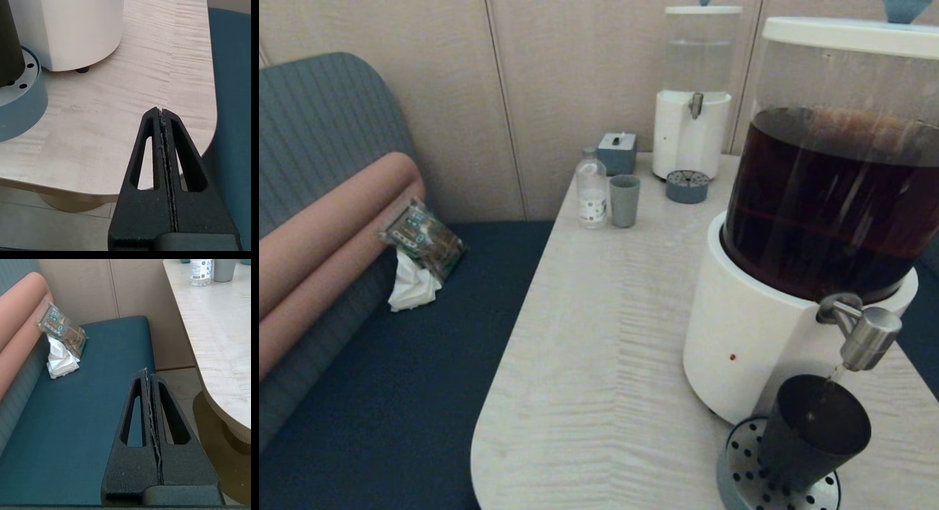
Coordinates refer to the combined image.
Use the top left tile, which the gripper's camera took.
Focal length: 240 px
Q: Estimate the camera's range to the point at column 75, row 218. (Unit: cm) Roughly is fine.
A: Roughly 97 cm.
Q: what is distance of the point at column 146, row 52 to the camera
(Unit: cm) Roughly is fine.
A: That's 39 cm.
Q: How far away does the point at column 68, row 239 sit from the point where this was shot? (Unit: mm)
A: Close to 916 mm.
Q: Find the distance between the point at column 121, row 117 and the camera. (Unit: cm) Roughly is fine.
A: The depth is 30 cm.
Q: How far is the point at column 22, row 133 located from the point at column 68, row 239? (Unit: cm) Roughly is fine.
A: I'd say 77 cm.
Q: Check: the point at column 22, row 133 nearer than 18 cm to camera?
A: No
